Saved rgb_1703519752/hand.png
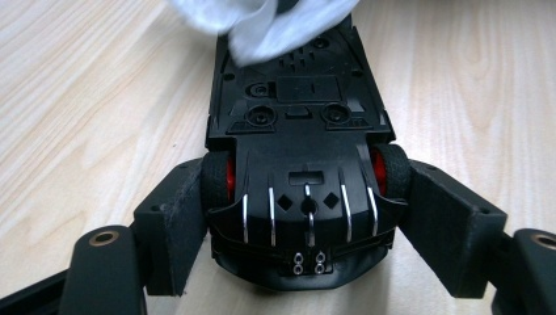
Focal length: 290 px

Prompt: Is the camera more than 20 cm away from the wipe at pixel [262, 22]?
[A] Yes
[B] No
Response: [B]

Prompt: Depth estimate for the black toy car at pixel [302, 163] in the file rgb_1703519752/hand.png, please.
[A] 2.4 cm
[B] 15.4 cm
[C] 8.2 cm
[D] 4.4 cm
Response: [C]

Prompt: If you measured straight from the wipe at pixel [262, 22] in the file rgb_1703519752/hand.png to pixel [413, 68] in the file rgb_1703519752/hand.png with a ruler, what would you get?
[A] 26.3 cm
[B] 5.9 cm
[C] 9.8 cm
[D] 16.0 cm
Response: [C]

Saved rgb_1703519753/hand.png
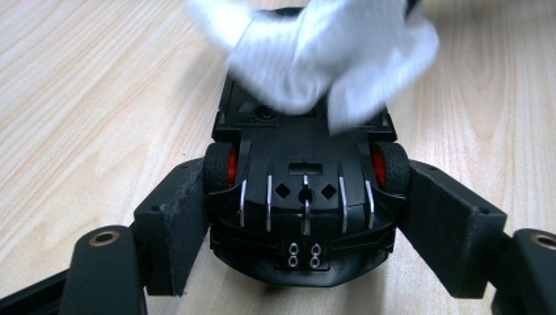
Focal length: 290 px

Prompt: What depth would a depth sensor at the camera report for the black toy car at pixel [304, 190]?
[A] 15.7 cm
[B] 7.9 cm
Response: [B]

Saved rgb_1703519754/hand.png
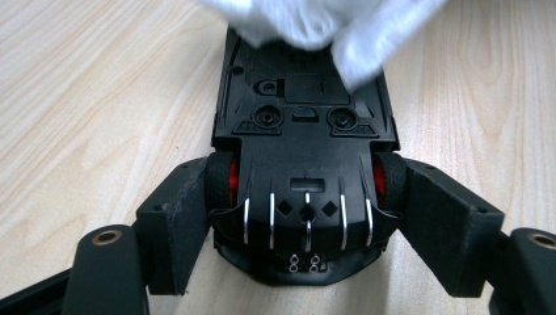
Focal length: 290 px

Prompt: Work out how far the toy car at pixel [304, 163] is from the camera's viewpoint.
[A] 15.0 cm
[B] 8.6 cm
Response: [B]

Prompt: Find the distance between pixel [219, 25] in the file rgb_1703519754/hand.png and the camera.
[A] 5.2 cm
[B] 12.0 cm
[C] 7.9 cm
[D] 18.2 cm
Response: [D]

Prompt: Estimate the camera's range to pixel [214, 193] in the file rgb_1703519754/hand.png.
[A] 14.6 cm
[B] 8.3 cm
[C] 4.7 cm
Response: [B]

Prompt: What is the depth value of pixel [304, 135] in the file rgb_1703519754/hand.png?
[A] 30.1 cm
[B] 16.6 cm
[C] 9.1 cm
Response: [C]

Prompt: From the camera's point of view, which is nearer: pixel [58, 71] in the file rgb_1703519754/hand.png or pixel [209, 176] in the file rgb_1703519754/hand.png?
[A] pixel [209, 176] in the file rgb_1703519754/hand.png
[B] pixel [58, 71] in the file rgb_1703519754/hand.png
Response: [A]

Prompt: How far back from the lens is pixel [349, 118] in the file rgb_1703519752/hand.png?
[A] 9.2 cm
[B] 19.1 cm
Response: [A]

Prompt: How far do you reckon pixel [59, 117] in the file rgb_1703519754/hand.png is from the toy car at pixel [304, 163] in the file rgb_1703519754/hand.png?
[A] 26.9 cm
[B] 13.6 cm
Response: [B]

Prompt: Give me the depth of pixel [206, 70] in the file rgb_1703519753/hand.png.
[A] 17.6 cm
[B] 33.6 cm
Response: [A]

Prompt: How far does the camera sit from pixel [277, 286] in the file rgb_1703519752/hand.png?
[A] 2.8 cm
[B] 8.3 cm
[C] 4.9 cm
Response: [B]

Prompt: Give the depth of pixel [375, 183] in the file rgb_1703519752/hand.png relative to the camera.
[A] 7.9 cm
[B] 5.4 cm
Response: [A]

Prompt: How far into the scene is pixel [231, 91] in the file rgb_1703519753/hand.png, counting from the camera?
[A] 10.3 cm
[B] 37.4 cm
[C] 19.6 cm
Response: [A]

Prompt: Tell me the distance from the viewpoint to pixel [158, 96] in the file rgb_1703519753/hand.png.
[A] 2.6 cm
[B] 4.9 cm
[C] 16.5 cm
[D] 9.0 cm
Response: [C]

